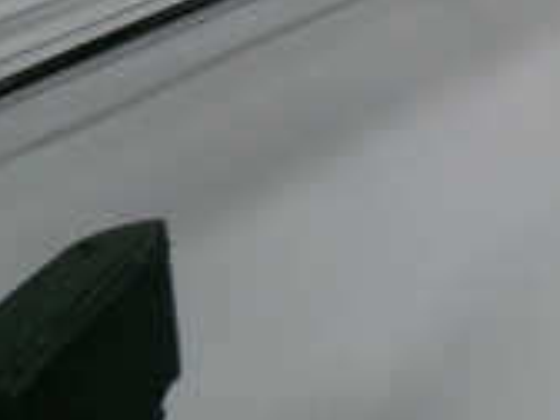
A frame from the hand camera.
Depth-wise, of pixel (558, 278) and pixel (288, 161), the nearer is pixel (558, 278).
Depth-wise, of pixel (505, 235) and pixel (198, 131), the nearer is pixel (505, 235).
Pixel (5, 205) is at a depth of 202 mm.
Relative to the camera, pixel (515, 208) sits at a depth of 187 mm.
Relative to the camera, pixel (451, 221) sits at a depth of 186 mm.
